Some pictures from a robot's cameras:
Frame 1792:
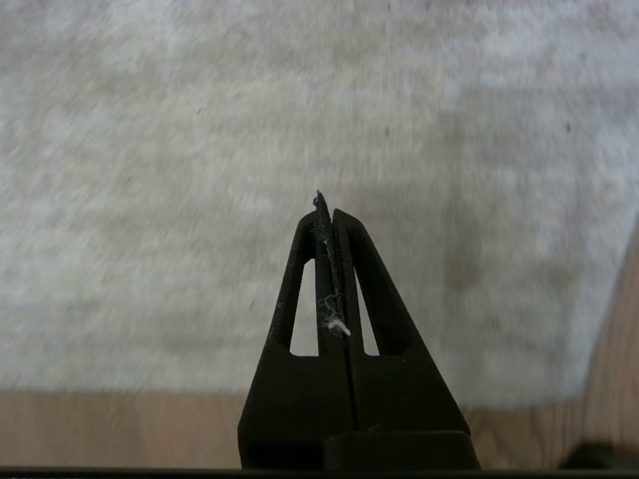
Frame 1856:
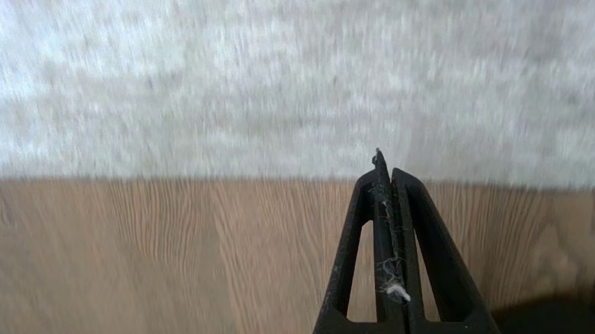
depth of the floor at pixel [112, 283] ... 0.61 meters
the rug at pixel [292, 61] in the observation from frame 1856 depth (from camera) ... 0.49 meters
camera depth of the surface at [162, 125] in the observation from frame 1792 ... 0.34 meters
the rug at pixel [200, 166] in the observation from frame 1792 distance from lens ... 0.36 meters
